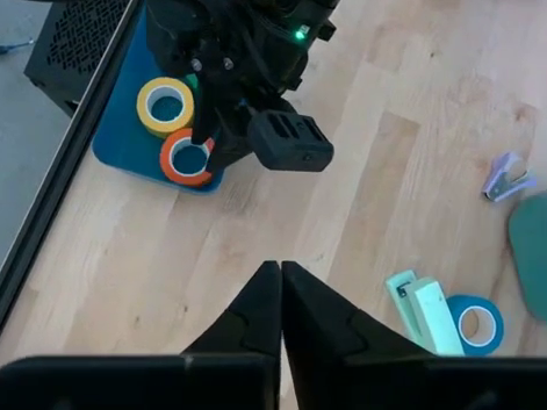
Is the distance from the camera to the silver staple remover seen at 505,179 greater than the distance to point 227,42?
Yes.
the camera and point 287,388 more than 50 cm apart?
No.
